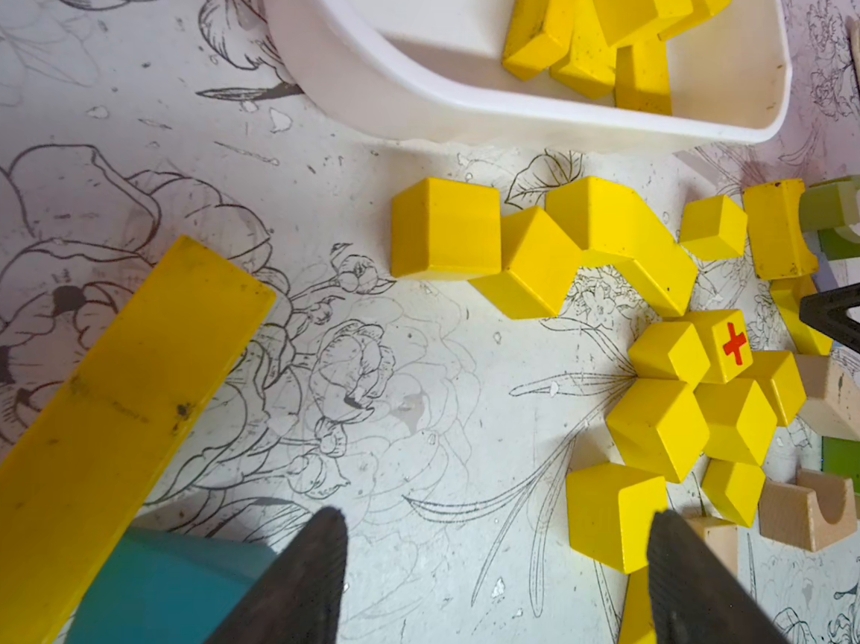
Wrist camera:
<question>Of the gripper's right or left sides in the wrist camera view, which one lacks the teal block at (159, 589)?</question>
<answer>right</answer>
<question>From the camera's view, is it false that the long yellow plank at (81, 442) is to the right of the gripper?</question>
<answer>yes</answer>
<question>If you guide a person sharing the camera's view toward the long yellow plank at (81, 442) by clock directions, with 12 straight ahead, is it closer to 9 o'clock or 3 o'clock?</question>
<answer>9 o'clock</answer>
